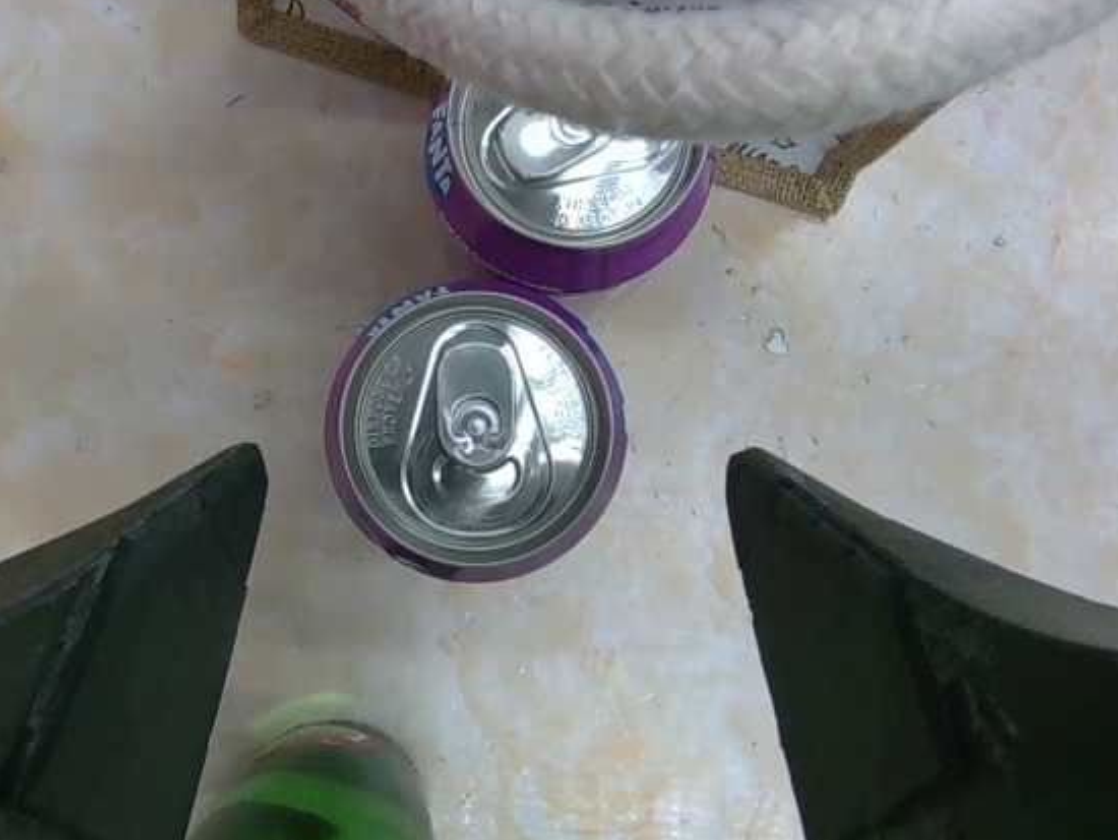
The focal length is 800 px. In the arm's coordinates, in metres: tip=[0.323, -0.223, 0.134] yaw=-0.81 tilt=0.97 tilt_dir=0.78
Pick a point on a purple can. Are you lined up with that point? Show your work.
Purple can: pixel (474, 424)
Where the gripper would land if lowered vertically: (499, 470)
Offset right in the image ≈ -0.004 m
Offset up in the image ≈ 0.008 m
Image right, in the arm's axes = (cos(yaw), sin(yaw)) = (cos(-0.81), sin(-0.81)) = (0.689, -0.724)
Image up, in the arm's axes = (-sin(yaw), cos(yaw)) = (0.724, 0.689)
Move = offset right · image right + offset up · image up = -0.004 · (0.689, -0.724) + 0.008 · (0.724, 0.689) = (0.003, 0.008) m
Target = tip + move = (0.323, -0.223) + (0.003, 0.008) = (0.326, -0.215) m
Length of the move = √(0.003² + 0.008²) = 0.009 m
Lined up (within 0.02 m)? 0.009 < 0.02, so yes
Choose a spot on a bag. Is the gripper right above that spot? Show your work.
Bag: pixel (803, 13)
Where the gripper would land if lowered vertically: (499, 470)
Offset right in the image ≈ 0.027 m
Offset up in the image ≈ 0.034 m
Image right, in the arm's axes = (cos(yaw), sin(yaw)) = (cos(-0.81), sin(-0.81)) = (0.689, -0.724)
Image up, in the arm's axes = (-sin(yaw), cos(yaw)) = (0.724, 0.689)
Move = offset right · image right + offset up · image up = 0.027 · (0.689, -0.724) + 0.034 · (0.724, 0.689) = (0.043, 0.004) m
Target = tip + move = (0.323, -0.223) + (0.043, 0.004) = (0.366, -0.219) m
Length of the move = √(0.043² + 0.004²) = 0.043 m
Lined up (within 0.02 m)? 0.043 ≥ 0.02, so no
